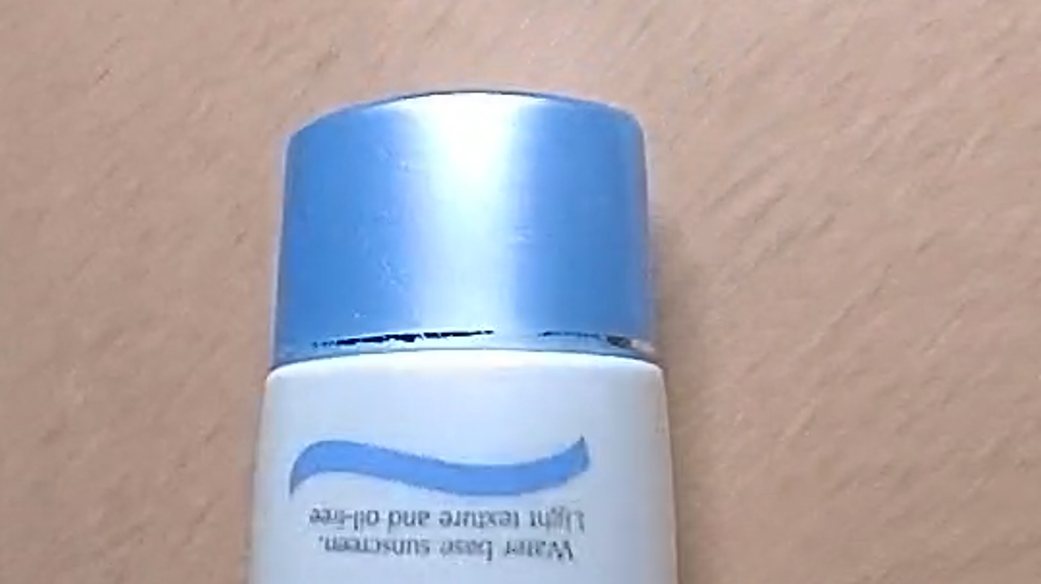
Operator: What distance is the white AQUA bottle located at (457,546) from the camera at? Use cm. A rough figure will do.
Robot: 11 cm
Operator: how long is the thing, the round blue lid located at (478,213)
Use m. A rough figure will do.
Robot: 0.04 m
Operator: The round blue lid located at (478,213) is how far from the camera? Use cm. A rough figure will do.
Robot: 12 cm
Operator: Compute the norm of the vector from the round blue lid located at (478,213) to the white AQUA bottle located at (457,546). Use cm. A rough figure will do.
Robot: 3 cm
